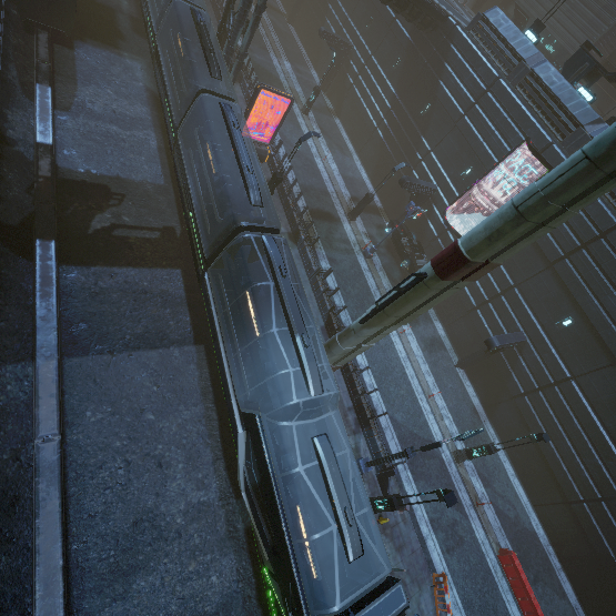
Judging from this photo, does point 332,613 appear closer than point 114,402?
Yes

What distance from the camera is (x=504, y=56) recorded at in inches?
859

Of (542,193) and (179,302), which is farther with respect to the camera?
(179,302)

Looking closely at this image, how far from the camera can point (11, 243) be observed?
14.7 m

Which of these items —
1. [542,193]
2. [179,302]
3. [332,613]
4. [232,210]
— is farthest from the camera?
[179,302]

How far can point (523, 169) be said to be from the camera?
20.7m

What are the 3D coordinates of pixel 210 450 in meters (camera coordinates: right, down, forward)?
(-3.96, 5.78, 15.04)

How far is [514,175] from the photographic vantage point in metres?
21.1

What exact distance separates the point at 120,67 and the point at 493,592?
36981mm

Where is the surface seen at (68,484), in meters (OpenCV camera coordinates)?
(-7.88, 5.78, 12.37)

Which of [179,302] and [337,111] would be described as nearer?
[179,302]

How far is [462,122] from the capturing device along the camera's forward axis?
23720mm

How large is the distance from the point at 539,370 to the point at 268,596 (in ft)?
59.3

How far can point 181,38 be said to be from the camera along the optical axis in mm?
18530

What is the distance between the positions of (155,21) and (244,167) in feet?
57.8

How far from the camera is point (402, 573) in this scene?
15466mm

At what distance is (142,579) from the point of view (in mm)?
12179

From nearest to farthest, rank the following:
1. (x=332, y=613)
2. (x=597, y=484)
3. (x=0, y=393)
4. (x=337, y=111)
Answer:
(x=332, y=613), (x=0, y=393), (x=597, y=484), (x=337, y=111)

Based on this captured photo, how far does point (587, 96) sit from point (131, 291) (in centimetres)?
2712

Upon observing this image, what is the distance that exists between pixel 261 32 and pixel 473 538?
44756 mm

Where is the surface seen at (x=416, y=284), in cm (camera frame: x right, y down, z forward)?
(360, -80, 1151)

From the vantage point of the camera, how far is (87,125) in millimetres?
19748

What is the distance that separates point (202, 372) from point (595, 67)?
92.3 feet
